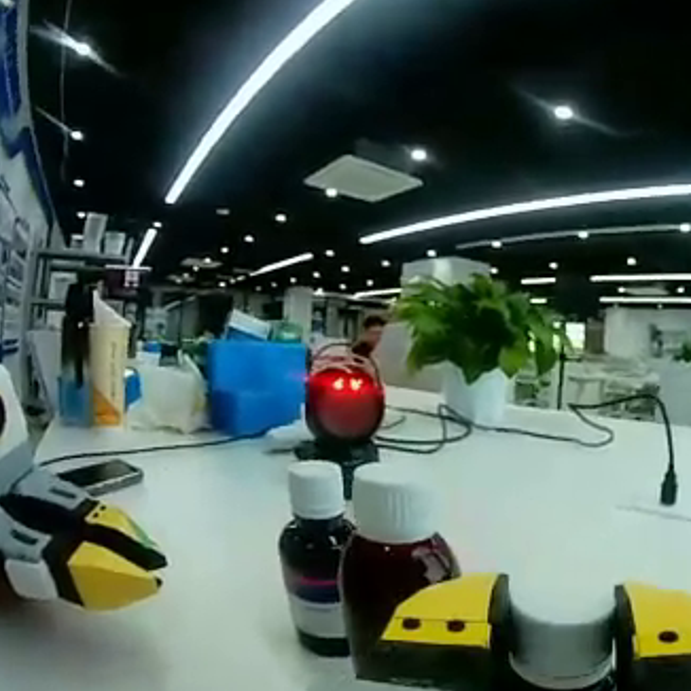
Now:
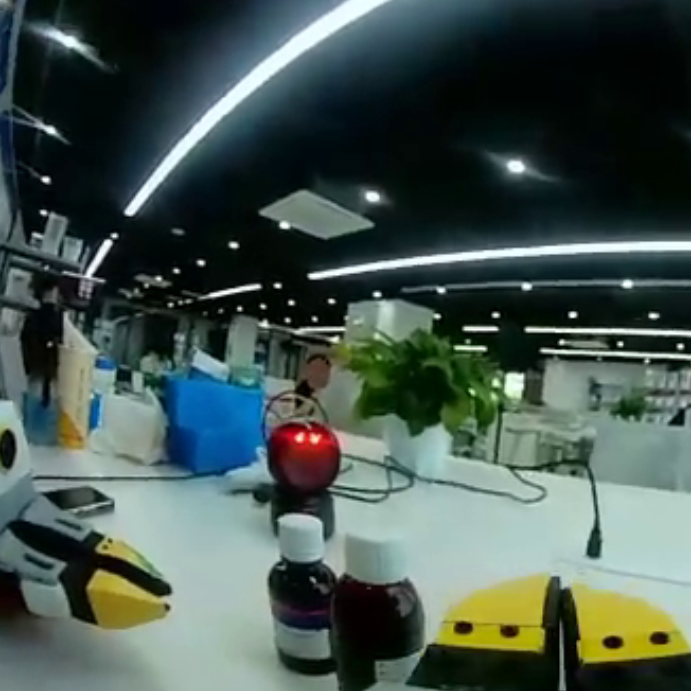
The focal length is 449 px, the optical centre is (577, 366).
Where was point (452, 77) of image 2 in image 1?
[487, 29]
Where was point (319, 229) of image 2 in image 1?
[366, 193]
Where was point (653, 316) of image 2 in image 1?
out of view
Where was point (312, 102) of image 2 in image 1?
[346, 69]
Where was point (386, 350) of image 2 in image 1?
[439, 295]
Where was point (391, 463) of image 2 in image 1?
[446, 412]
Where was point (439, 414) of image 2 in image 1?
[497, 358]
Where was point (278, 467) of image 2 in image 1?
[315, 418]
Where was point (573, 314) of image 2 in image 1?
[632, 261]
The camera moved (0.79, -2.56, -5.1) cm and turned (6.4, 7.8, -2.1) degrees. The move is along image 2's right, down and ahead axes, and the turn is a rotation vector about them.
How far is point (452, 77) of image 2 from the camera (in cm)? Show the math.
Match in image 1: (487, 29)
Lens distortion: too large to triangulate
Depth ≈ 231.9 cm
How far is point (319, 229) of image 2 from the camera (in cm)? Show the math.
Match in image 1: (366, 193)
Lens distortion: too large to triangulate
Depth ≈ 393.9 cm
